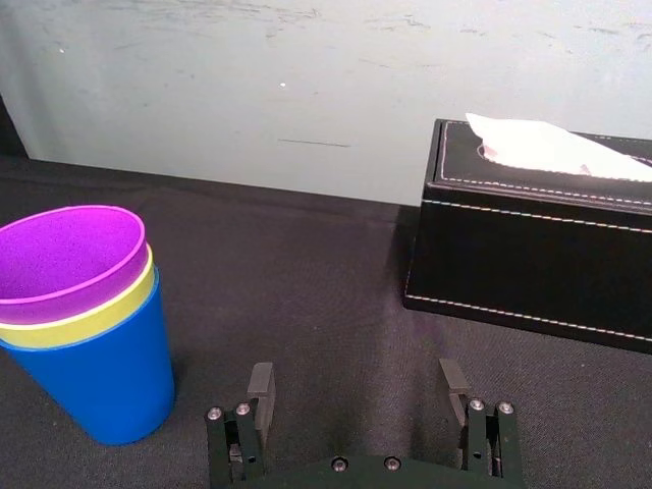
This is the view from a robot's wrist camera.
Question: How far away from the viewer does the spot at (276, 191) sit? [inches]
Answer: 16.4 inches

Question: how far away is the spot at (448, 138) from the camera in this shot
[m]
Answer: 0.288 meters

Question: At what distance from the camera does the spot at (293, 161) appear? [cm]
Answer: 69.1 centimeters

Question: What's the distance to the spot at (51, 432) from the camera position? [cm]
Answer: 20.1 centimeters

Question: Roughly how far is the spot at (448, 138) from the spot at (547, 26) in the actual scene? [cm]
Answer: 34.3 centimeters

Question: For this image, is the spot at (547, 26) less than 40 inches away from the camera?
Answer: Yes

